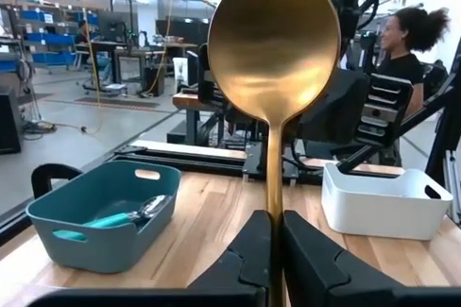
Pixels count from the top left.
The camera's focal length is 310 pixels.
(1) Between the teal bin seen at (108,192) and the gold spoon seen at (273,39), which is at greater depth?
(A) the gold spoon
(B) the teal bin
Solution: B
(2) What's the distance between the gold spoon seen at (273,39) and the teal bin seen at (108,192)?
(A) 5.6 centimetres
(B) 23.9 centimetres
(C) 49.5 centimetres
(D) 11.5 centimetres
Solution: C
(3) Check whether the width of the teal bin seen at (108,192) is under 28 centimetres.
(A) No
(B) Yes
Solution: B
